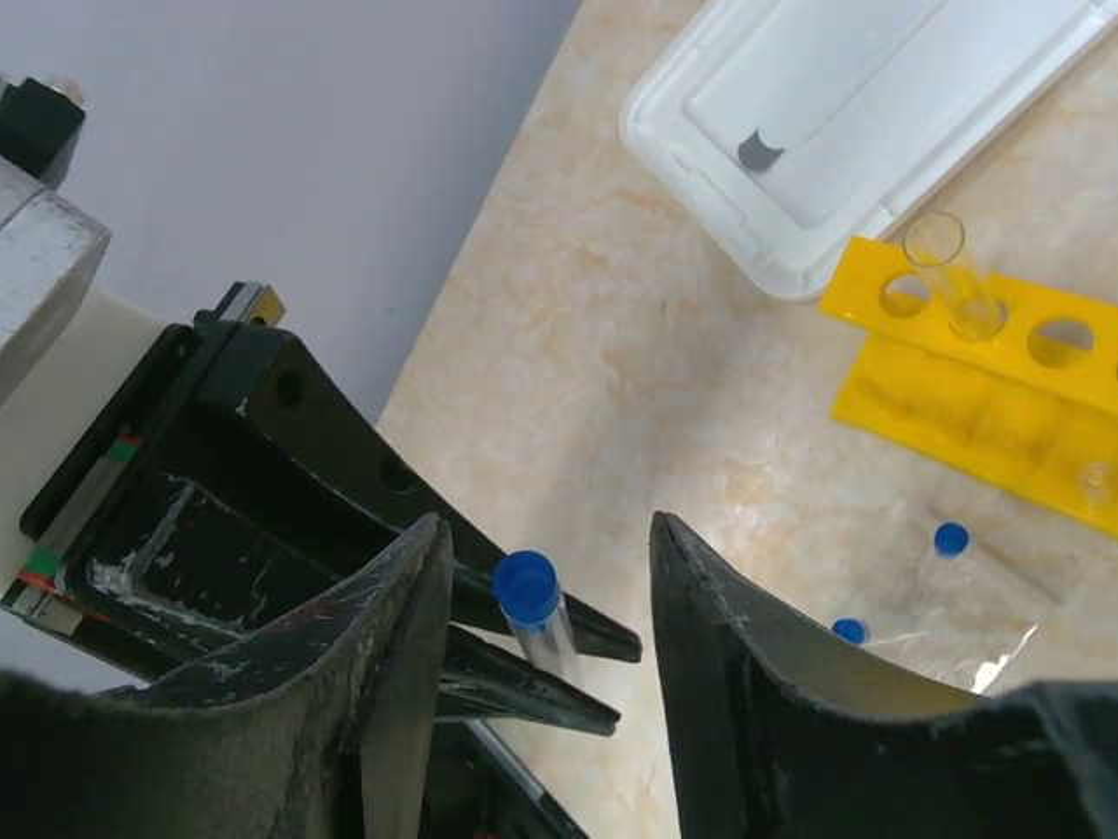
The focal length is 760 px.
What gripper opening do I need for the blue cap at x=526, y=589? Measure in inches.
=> Around 0.6 inches
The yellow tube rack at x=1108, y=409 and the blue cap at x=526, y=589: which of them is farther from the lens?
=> The yellow tube rack
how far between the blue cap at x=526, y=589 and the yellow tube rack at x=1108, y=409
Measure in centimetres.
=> Around 24.1 centimetres
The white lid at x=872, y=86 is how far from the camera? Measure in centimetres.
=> Around 44.8 centimetres
